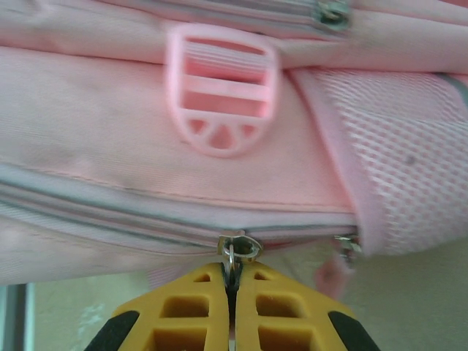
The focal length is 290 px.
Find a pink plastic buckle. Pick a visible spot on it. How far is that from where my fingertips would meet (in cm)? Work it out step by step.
Where the fingertips would meet: pixel (234, 277), depth ≈ 9.4 cm
Pink plastic buckle: pixel (221, 88), depth ≈ 8.6 cm
Ahead = object depth − fingertip depth = 8.6 − 9.4 = -0.8 cm
Right of the fingertips ≈ -0.4 cm
Down from the fingertips ≈ -5.9 cm
Straight-line distance = √(ahead² + right² + down²) = √((-0.8)² + (-0.4)² + (-5.9)²) = 6.0 cm
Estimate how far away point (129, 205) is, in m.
0.083
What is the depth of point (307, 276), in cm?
19.5
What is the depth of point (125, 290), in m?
0.230
